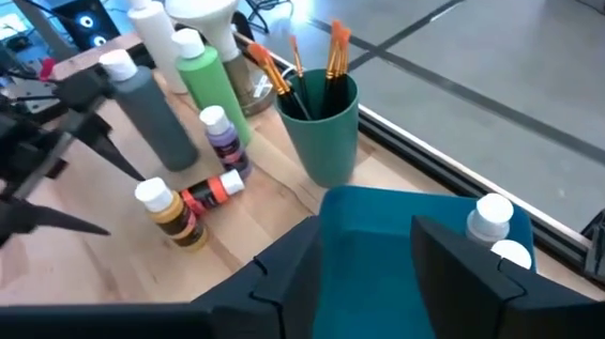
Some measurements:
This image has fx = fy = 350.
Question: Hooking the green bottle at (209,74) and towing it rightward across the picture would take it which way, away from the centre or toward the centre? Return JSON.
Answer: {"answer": "toward the centre"}

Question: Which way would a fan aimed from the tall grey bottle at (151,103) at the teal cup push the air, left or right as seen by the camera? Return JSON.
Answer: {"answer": "right"}

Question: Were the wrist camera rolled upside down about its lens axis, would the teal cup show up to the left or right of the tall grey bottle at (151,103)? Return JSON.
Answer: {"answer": "left"}

